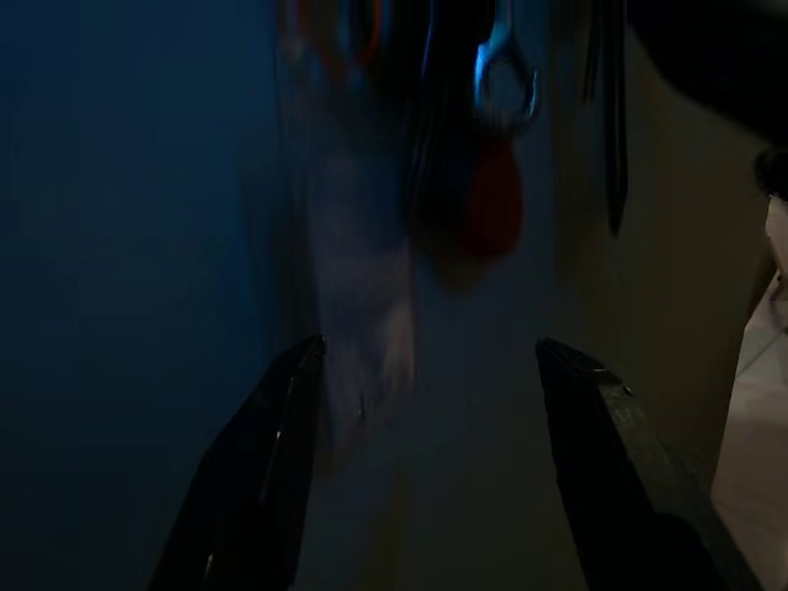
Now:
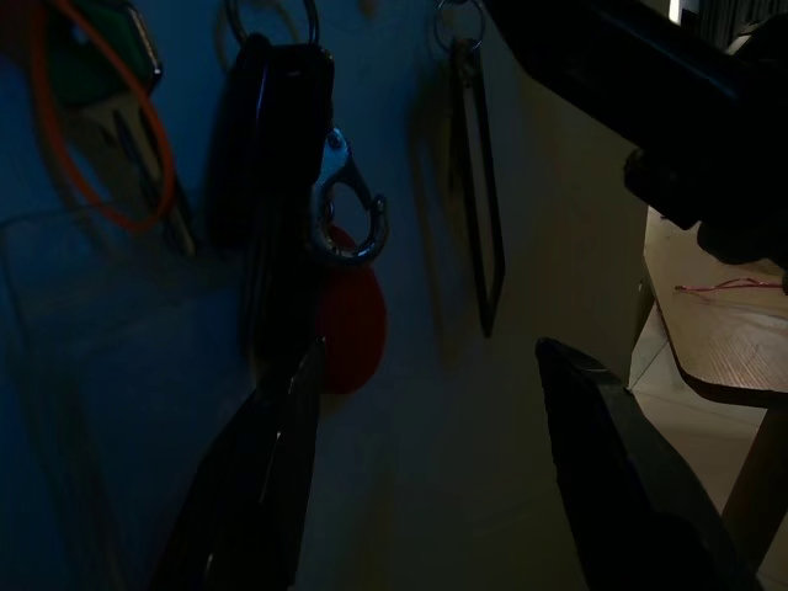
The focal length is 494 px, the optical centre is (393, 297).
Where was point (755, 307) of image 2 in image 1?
out of view
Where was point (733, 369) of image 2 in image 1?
out of view
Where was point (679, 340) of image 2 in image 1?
out of view
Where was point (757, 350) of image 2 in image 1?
out of view
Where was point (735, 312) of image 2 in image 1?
out of view
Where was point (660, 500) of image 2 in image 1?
on the gripper
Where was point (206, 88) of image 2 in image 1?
out of view
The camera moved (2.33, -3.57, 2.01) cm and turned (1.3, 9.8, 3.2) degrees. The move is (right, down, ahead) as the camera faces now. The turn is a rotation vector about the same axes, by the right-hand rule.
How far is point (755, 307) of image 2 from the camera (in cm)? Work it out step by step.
Match in image 1: out of view, so can't triangulate
Depth by eye ≈ 49.8 cm
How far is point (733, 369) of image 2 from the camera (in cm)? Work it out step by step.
Match in image 1: out of view, so can't triangulate
Depth by eye ≈ 40.1 cm
